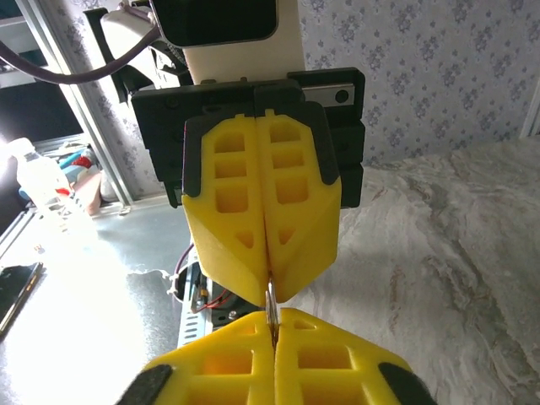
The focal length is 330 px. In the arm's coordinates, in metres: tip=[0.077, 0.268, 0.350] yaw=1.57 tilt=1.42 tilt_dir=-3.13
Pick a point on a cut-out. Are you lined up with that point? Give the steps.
Cut-out: at (231, 197)
Spot straight below the gripper: (274, 327)
Gap right in the picture ≈ -0.010 m
Gap up in the picture ≈ 0.031 m
Picture right, in the arm's axes = (cos(yaw), sin(yaw)) = (cos(1.57), sin(1.57)) = (0.001, 1.000)
Picture up, in the arm's axes = (-sin(yaw), cos(yaw)) = (-1.000, 0.001)
Move = gap right × picture right + gap up × picture up = -0.010 × (0.001, 1.000) + 0.031 × (-1.000, 0.001) = (-0.031, -0.010) m
Goal = tip + move = (0.077, 0.268) + (-0.031, -0.010) = (0.046, 0.258) m
Length of the move = √((-0.031)² + (-0.010)²) = 0.033 m
Lined up (within 0.02 m)? 0.033 ≥ 0.02, so no
